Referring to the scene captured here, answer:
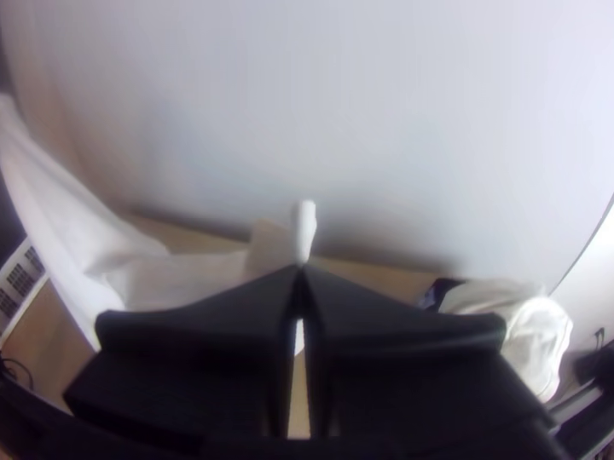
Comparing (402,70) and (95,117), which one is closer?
(402,70)

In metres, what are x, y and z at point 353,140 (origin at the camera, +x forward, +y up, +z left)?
(0.576, 0.181, -0.096)

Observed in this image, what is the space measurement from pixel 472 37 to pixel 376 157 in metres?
0.32

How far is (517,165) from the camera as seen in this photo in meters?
0.49

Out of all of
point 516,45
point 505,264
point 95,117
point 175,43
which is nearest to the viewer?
point 516,45

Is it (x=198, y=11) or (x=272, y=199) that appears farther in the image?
(x=272, y=199)

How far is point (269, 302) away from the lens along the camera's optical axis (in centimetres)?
6.4

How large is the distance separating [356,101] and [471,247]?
47.4cm

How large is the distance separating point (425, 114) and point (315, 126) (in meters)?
0.22

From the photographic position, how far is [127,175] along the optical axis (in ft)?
2.97

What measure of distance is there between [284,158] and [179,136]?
30.6 centimetres

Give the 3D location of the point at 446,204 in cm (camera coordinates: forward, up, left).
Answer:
(61.4, 5.1, -31.8)

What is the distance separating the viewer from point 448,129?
49.0 cm

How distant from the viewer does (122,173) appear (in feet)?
2.98

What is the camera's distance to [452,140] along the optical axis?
0.51 metres

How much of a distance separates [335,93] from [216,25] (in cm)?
28.7

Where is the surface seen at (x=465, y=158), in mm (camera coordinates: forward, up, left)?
(521, 136, -323)

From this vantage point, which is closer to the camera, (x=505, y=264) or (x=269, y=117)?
(x=269, y=117)

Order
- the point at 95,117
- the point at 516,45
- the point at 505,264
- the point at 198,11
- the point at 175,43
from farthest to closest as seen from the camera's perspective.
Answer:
the point at 95,117 > the point at 505,264 > the point at 175,43 > the point at 198,11 > the point at 516,45

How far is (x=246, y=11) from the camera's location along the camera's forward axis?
1.419 feet

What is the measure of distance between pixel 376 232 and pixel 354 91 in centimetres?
36.9

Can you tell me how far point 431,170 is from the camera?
22.30 inches

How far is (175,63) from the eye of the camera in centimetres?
54.9
